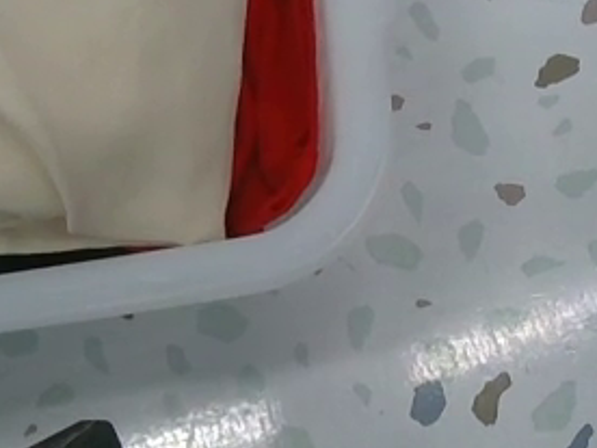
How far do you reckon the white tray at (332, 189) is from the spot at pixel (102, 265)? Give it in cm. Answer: They're about 5.7 centimetres apart.
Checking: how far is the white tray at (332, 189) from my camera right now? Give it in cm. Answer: About 20.4 centimetres from the camera.
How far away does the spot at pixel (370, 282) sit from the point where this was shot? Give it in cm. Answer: Around 30.1 centimetres.
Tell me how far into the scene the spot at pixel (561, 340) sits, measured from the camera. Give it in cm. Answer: It's 28.7 centimetres away.
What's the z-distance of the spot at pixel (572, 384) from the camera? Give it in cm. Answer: The camera is 28.3 centimetres from the spot at pixel (572, 384).
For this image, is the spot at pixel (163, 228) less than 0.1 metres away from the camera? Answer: no
